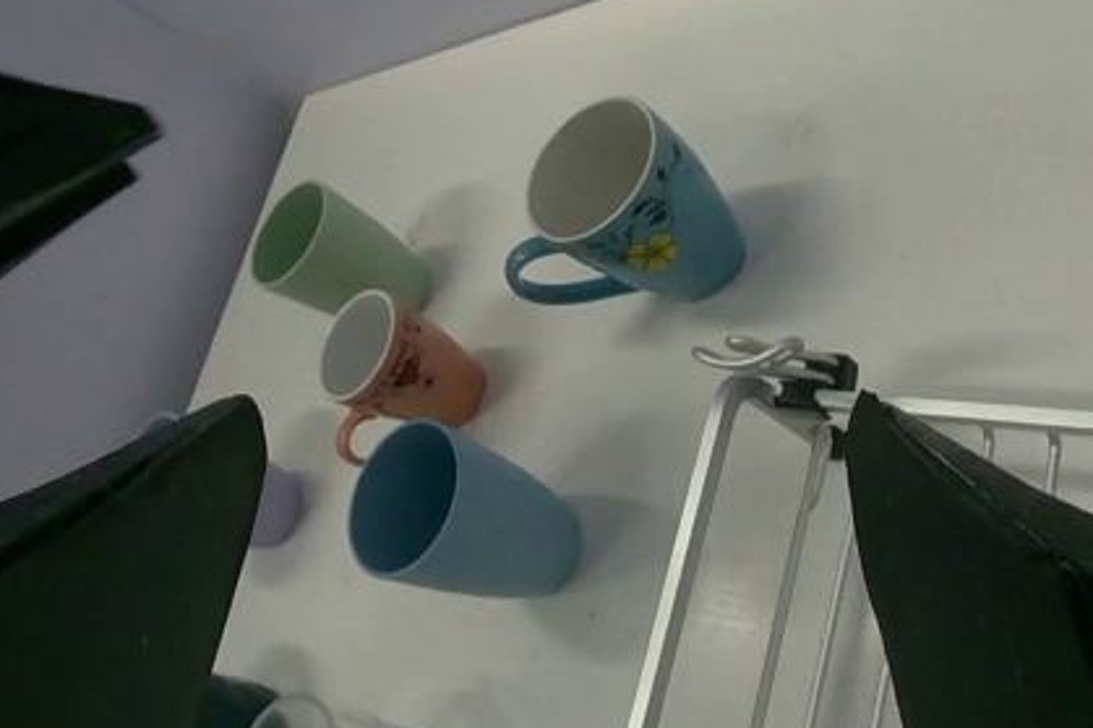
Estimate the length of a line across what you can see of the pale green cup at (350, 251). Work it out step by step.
Actual size ~ 6.9 cm
Endpoints: (315, 306), (372, 219)
Apparent size = sqrt((372 - 315)**2 + (306 - 219)**2) = 104 px
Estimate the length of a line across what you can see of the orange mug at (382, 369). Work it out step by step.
Actual size ~ 7.9 cm
Endpoints: (326, 391), (453, 342)
Apparent size = sqrt((453 - 326)**2 + (391 - 342)**2) = 136 px
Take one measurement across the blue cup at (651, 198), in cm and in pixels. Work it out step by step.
Actual size ~ 9.7 cm
Endpoints: (527, 204), (720, 196)
Apparent size = sqrt((720 - 527)**2 + (204 - 196)**2) = 193 px
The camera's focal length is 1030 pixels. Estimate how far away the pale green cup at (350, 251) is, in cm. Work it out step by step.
Depth = focal length * actual size / apparent size = 1030 * 6.9 / 104 = 68.3 cm
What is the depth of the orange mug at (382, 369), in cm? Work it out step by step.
Depth = focal length * actual size / apparent size = 1030 * 7.9 / 136 = 59.8 cm
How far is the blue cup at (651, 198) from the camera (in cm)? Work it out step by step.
Depth = focal length * actual size / apparent size = 1030 * 9.7 / 193 = 51.8 cm
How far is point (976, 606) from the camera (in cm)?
10.0
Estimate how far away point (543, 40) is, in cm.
76.4
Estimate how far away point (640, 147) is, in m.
0.52
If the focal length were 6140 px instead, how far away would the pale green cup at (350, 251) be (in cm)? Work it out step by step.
Depth = focal length * actual size / apparent size = 6140 * 6.9 / 104 = 407.4 cm
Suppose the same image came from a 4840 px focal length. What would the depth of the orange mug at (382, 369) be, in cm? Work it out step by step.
Depth = focal length * actual size / apparent size = 4840 * 7.9 / 136 = 281.1 cm
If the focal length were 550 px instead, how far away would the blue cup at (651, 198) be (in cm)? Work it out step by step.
Depth = focal length * actual size / apparent size = 550 * 9.7 / 193 = 27.6 cm
